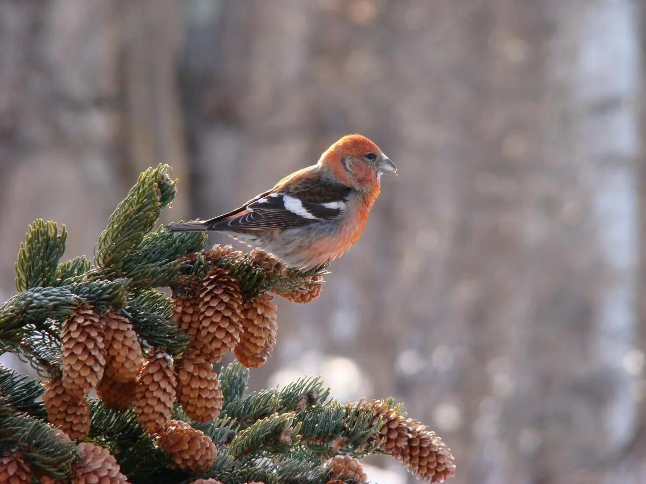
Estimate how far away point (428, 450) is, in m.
7.154
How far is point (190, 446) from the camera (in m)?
7.114
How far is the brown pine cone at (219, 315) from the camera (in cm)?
714.1
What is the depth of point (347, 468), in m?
7.148
